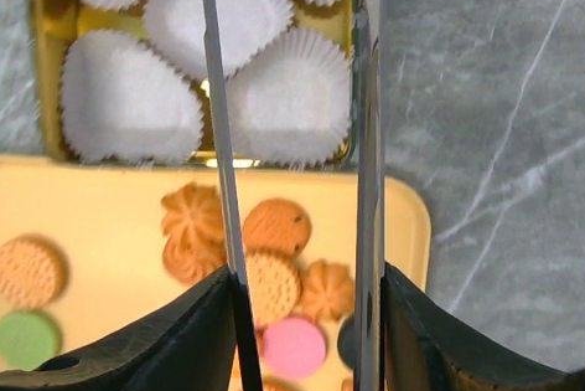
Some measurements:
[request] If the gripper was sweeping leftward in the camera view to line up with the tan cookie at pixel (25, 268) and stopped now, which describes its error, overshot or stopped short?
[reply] stopped short
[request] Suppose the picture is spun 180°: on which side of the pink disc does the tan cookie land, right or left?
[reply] right
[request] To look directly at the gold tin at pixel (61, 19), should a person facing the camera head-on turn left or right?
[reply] right
